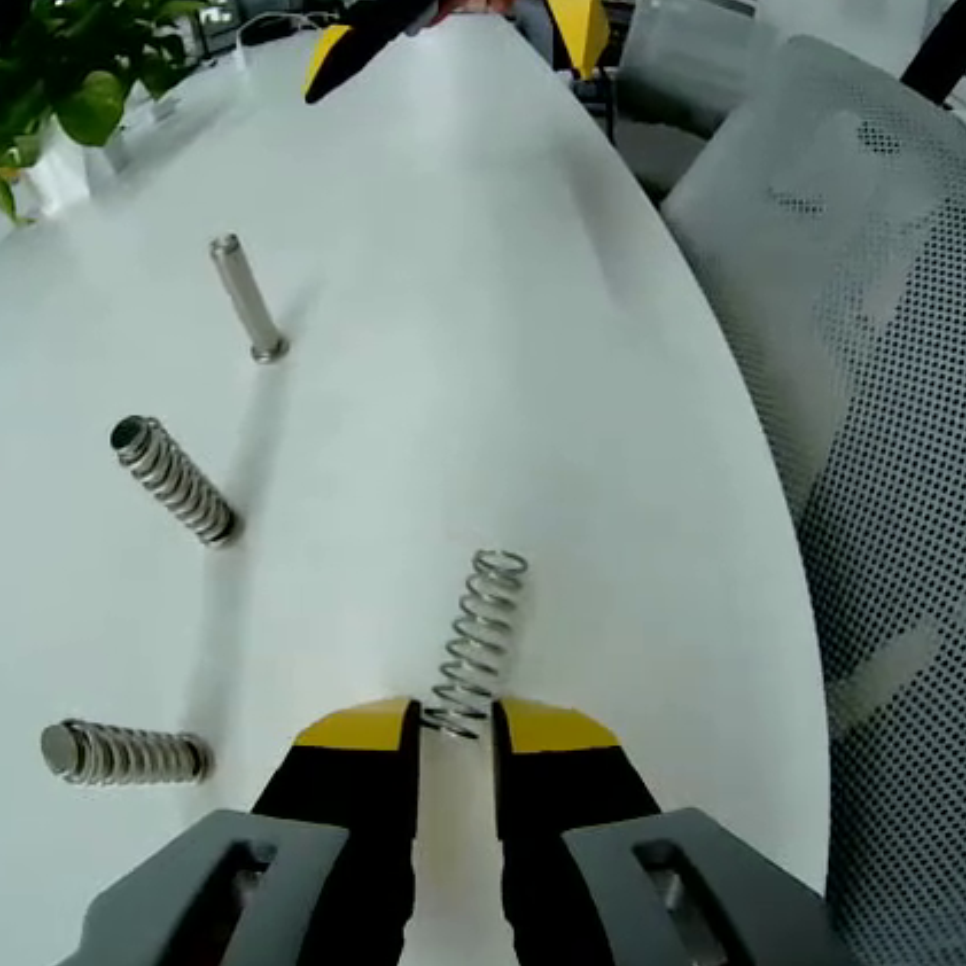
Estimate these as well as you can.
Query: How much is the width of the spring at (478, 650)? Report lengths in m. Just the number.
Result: 0.016
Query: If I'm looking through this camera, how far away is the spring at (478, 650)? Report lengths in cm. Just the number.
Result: 13.1
